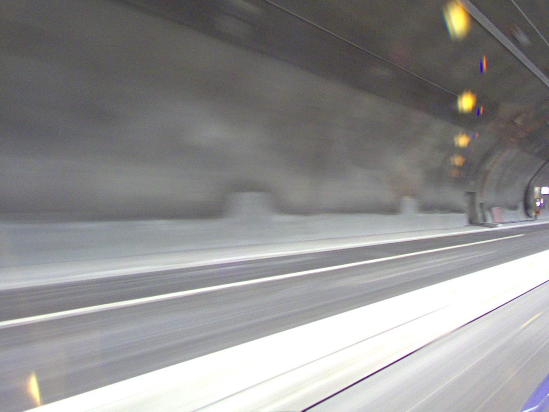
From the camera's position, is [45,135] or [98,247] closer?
[45,135]

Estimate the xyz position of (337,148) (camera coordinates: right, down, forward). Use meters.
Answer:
(2.48, -2.18, 13.32)

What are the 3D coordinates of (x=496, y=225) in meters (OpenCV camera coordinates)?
(14.31, 1.22, 21.39)

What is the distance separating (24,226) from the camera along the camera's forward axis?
7.53 metres

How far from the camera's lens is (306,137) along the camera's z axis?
39.6ft

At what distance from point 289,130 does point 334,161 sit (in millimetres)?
2749

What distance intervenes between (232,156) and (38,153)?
192 inches

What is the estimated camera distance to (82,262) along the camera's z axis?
25.5ft

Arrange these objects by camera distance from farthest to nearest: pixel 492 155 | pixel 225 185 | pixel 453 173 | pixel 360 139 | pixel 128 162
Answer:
pixel 492 155 > pixel 453 173 > pixel 360 139 > pixel 225 185 > pixel 128 162

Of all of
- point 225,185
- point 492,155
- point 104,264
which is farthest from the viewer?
point 492,155

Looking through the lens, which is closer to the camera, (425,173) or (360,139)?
(360,139)

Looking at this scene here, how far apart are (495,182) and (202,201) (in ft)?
77.3

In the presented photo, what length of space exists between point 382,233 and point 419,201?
4524mm

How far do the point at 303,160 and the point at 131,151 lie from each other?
19.4 ft

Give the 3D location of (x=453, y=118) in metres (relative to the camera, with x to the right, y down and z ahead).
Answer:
(8.80, -4.11, 16.34)

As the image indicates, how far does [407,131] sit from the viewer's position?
15.2m

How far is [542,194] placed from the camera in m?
30.5

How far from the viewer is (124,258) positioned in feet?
26.9

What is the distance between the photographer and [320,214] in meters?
13.2

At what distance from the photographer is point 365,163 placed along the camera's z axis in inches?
575

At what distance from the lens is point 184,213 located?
9.75 m

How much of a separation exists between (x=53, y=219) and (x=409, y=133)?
13.8 meters

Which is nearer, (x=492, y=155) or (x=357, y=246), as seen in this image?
(x=357, y=246)
